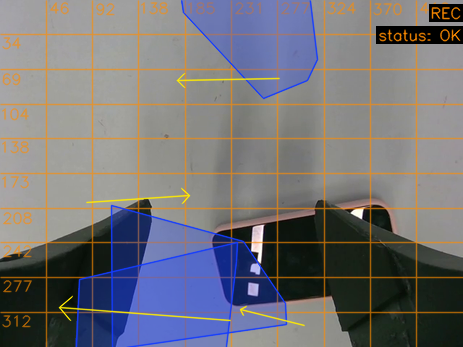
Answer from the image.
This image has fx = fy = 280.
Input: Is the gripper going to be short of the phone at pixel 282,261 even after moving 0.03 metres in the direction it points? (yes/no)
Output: No
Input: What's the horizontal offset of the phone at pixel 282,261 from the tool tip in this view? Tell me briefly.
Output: That's 0.042 metres to the right.
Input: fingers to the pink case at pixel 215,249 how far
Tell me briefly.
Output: The gap is 0.116 metres.
